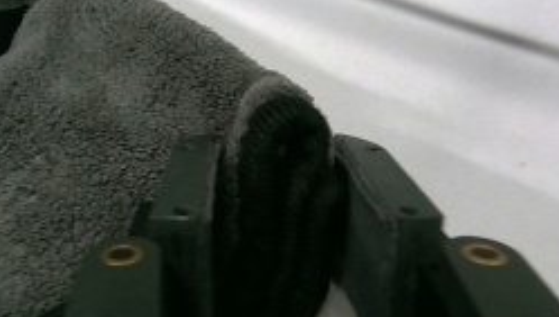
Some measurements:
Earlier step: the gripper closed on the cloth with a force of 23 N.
Could you work out the distance between the point at <499, 205> and the towel at pixel <37, 178>? -> Looks like 9.9 cm.
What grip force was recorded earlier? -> 23 N
What distance separates the towel at pixel <37, 178> from the camera? -> It's roughly 10.1 cm from the lens.
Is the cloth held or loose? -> It is held, pinched between the gripper's jaws.
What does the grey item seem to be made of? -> It seems to be made of soft, fuzzy terry-like fabric.
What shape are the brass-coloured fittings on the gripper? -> Round
Please report the distance between the lens and the point at <459, 187>. -> It's 11.2 cm away.
